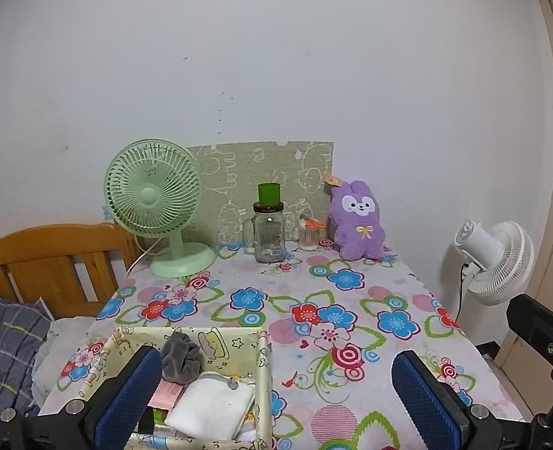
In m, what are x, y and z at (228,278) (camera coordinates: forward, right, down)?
(0.609, -0.109, 0.119)

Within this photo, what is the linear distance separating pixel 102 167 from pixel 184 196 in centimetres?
38.2

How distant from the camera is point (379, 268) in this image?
2.083ft

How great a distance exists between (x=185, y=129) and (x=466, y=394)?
0.830m

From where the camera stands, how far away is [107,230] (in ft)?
2.369

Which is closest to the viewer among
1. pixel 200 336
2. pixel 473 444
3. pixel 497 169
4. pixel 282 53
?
pixel 473 444

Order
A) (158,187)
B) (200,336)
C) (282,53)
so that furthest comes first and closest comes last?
(282,53) → (158,187) → (200,336)

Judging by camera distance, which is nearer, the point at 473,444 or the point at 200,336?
the point at 473,444

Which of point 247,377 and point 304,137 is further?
point 304,137

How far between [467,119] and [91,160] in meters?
1.185

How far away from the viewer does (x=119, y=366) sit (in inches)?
10.58

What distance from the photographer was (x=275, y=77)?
0.670 meters

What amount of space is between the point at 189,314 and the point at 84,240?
1.692 feet

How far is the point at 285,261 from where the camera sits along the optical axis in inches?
26.92

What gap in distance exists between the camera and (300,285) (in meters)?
0.571

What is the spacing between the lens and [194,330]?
0.301m

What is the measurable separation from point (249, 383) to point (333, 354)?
0.456 ft

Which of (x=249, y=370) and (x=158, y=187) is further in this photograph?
(x=158, y=187)

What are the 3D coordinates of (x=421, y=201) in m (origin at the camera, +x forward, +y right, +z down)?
(0.804, 0.462, -0.091)

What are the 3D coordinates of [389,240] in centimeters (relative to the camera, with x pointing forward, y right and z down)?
(83.9, 36.2, 4.1)

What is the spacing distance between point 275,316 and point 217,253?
0.320 m

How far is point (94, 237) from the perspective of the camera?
0.724m

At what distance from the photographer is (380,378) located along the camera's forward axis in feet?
1.067
